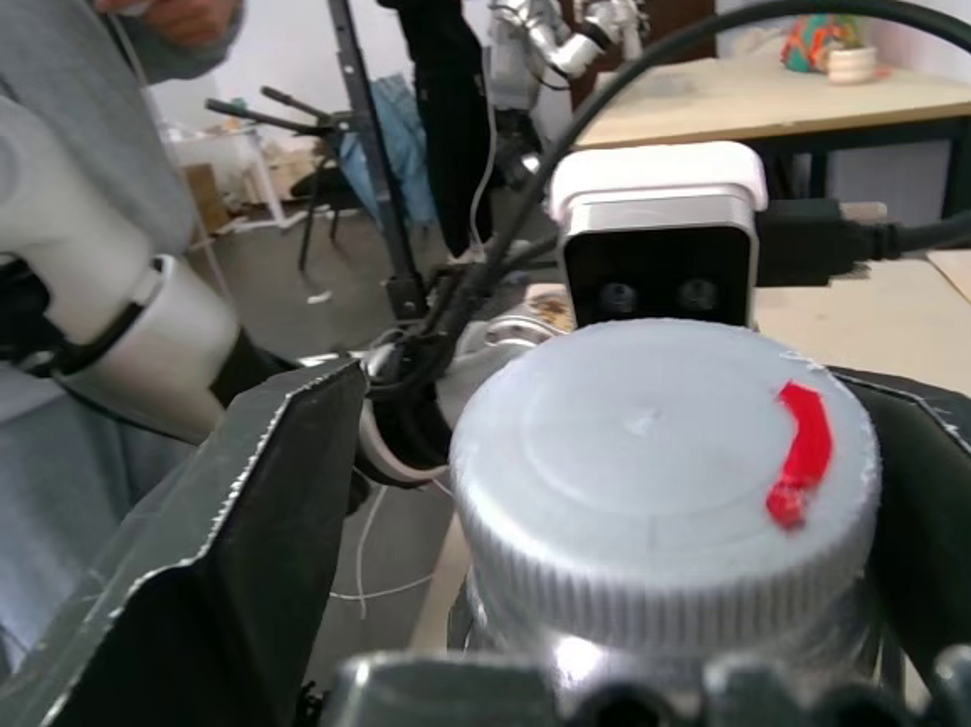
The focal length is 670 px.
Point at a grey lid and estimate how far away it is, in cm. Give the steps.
Location: (617, 457)
Opposite edges: (456, 485), (877, 485)
Size in the image = 877 − 456 = 421 px
Actual size ≈ 4.5 cm
Depth = focal length × actual size / size in the image = 670 × 4.5 / 421 = 7.2 cm
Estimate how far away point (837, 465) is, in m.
0.07
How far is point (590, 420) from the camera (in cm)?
7.7
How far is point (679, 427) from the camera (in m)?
0.07
